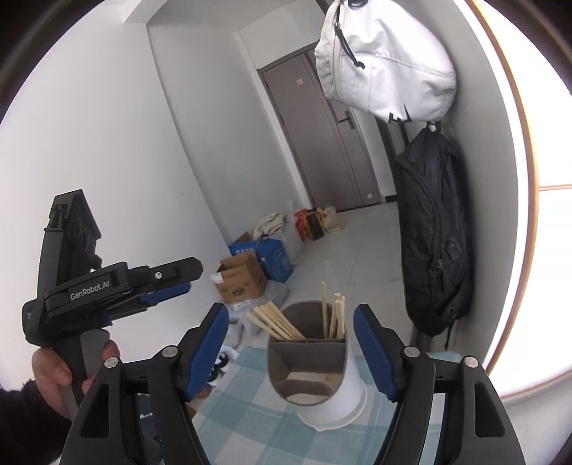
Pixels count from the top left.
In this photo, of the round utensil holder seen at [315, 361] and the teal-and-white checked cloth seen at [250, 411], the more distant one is the teal-and-white checked cloth.
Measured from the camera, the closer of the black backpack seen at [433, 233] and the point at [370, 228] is the black backpack seen at [433, 233].
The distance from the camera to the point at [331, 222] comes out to 205 cm.
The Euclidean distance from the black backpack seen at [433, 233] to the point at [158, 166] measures 132 cm.
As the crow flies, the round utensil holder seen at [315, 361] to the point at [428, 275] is 28 cm.
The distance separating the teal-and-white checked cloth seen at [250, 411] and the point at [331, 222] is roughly 187 cm.
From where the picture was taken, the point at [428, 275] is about 37 cm away.
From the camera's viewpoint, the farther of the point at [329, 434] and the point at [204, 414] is the point at [204, 414].
